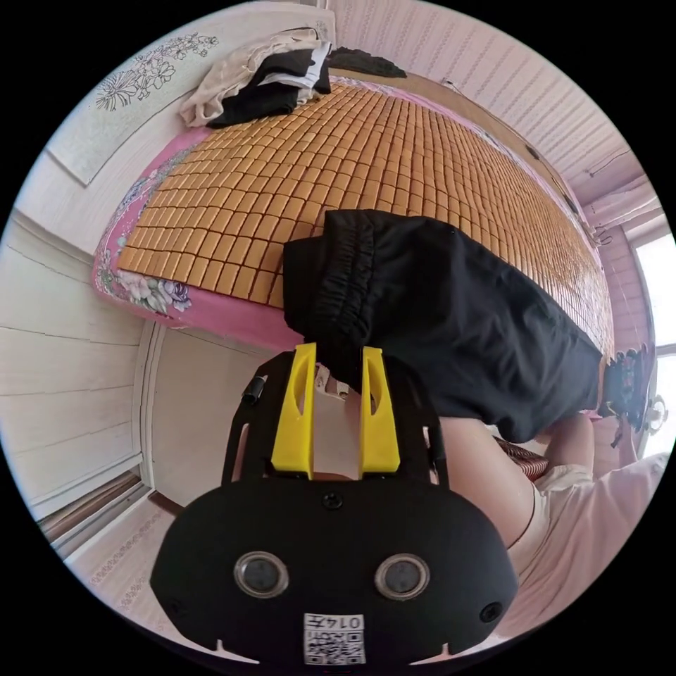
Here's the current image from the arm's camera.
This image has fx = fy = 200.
Who is nearer to the camera, the spot at pixel (x=255, y=274) or the spot at pixel (x=386, y=488)?
[1] the spot at pixel (x=255, y=274) [2] the spot at pixel (x=386, y=488)
2
camera to the spot at pixel (x=377, y=170) distance pls
[1] 6.1 centimetres [2] 27.2 centimetres [3] 12.8 centimetres
2
Distance between the spot at pixel (x=255, y=274) and the spot at pixel (x=322, y=176) please
[1] 14.6 centimetres [2] 20.7 centimetres
2
how far away is the spot at pixel (x=245, y=236) from the spot at pixel (x=377, y=170)
[1] 18.7 centimetres [2] 13.4 centimetres [3] 36.8 centimetres [4] 26.2 centimetres
4
What depth would a depth sensor at the camera report for the spot at pixel (x=245, y=236)?
[1] 39.3 centimetres [2] 23.9 centimetres [3] 14.5 centimetres [4] 8.8 centimetres
2
Are the camera and the spot at pixel (x=310, y=232) separated by more than 53 centimetres?
[1] Yes [2] No
2
